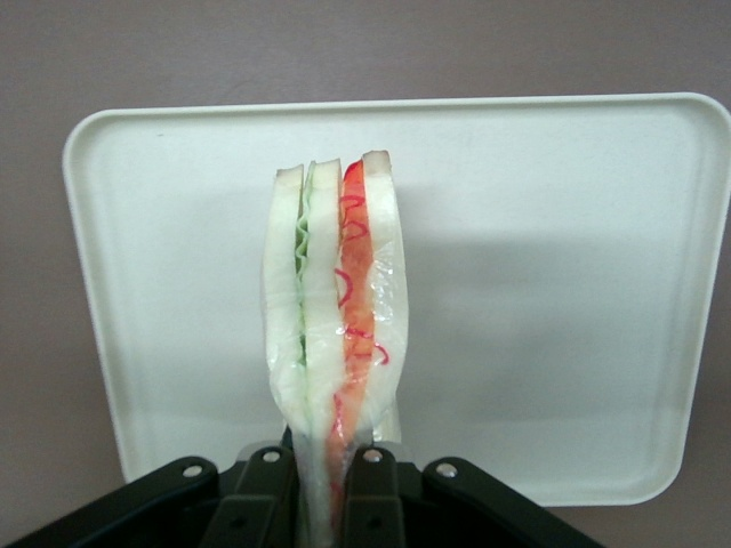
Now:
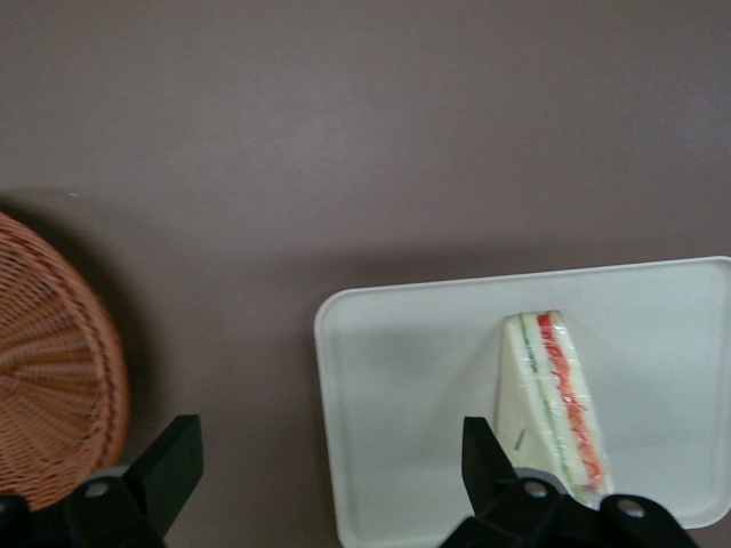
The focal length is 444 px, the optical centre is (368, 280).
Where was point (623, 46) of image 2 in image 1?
out of view
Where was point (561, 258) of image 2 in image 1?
[441, 85]
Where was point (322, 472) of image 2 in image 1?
[103, 387]
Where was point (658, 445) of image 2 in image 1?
[579, 389]
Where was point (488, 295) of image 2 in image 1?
[327, 137]
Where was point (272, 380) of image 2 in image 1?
[20, 250]
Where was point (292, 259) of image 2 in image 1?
[30, 60]
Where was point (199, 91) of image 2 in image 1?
out of view
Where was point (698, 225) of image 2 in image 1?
[662, 43]
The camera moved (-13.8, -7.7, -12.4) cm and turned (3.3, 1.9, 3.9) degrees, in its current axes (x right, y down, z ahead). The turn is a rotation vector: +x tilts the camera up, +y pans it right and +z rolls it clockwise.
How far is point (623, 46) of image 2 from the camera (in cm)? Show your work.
In image 1: out of view, so can't triangulate
Estimated depth ≈ 34.2 cm
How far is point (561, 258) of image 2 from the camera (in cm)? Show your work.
In image 1: (441, 85)
Lens distortion: small
Without the rotation = (441, 85) rotated by (-3.3, -1.9, -3.9) degrees = (412, 112)
Parallax in x = 412 - 561 = -149 px
Pixels from centre = 412 - 368 = 44 px
Depth = (focal length × move right - pixels from centre × move ahead) / parallax = (444 × (-13.8) - 44 × (-12.4)) / (-149) = (-6127.2 - (-545.6)) / (-149) = -5581.6 / (-149) = 37.5 cm
